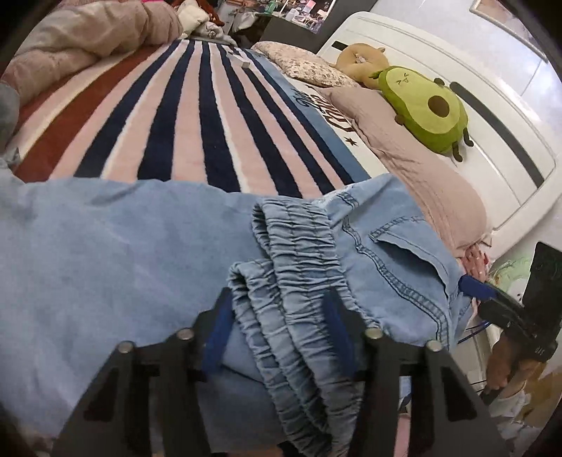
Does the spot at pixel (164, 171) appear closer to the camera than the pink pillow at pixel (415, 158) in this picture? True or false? True.
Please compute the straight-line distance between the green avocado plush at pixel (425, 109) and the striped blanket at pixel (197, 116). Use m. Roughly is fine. 0.68m.
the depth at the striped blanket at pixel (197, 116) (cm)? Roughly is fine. 26cm.
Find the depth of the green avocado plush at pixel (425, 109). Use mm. 490mm.
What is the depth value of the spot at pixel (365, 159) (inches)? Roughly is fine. 16in.
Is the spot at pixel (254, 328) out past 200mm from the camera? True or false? False.
